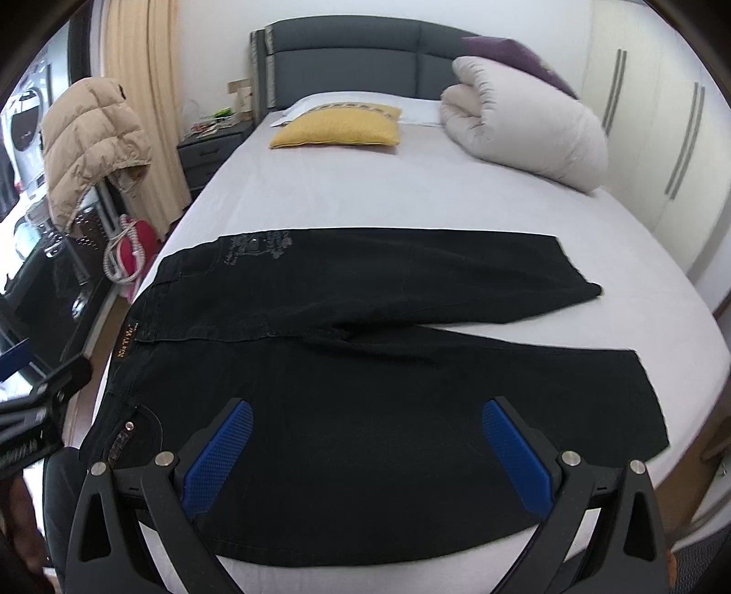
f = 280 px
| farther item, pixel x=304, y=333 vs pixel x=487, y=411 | pixel x=304, y=333 |
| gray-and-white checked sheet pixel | Not in the image |
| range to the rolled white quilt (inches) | 26.6 |
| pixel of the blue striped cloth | No blue striped cloth in view |
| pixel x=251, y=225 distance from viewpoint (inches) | 16.4 |
